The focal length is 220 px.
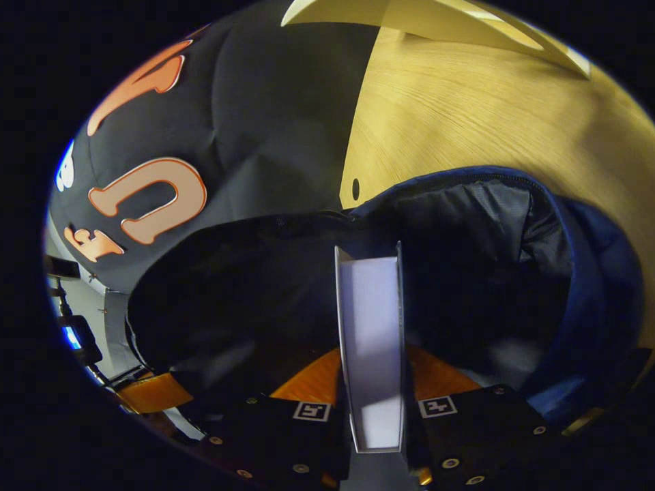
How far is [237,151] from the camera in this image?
1.423 ft

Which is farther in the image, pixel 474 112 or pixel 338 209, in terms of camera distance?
pixel 338 209

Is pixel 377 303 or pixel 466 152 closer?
pixel 377 303

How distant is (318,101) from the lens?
0.386 metres

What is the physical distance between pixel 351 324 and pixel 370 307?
1.6 centimetres

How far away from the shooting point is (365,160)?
1.374ft

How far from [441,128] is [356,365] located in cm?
25.6

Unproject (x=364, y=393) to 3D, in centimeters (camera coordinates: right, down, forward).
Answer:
(1.7, 9.7, 10.0)

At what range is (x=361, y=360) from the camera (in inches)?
4.21

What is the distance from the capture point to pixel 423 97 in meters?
0.193

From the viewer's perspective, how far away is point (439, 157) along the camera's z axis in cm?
20.2

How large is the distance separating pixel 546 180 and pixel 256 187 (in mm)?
578

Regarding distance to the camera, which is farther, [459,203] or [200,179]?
[200,179]

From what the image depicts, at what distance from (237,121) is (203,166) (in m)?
0.138

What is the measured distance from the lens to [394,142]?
0.292 metres

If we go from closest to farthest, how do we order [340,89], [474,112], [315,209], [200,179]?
1. [474,112]
2. [340,89]
3. [200,179]
4. [315,209]

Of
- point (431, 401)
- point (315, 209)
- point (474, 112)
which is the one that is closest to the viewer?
point (431, 401)

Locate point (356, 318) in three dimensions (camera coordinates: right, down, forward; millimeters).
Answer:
(15, 47, 117)

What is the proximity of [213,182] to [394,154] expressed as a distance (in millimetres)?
427

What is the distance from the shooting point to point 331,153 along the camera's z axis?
53.0 cm

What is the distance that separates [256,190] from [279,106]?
25.7 centimetres

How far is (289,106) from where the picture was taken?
1.236ft

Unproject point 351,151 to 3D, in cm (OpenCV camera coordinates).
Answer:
(5.2, -26.3, 50.0)
